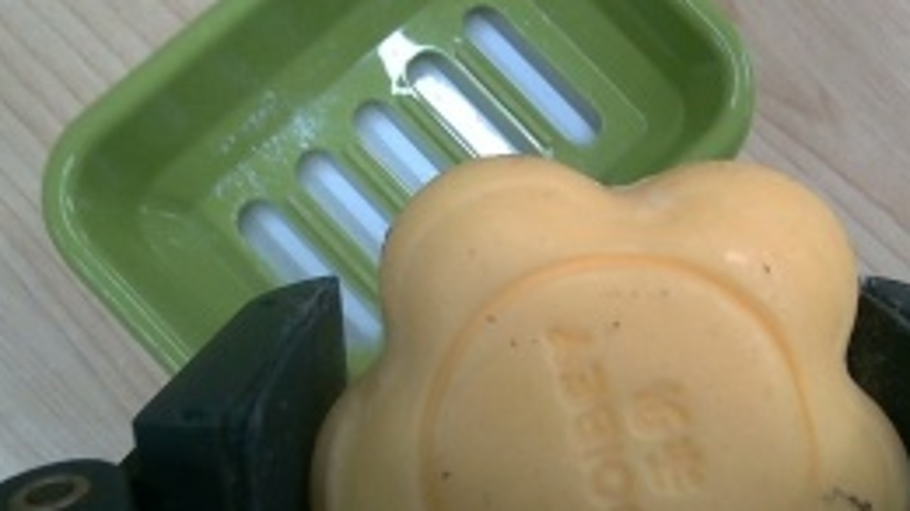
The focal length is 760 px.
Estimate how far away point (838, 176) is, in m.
0.194
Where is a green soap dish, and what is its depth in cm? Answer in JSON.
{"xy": [467, 26], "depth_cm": 18.0}
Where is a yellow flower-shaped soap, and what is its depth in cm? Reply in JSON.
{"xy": [610, 484], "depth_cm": 6.5}
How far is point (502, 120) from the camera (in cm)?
18.0
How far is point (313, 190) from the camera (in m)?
0.173
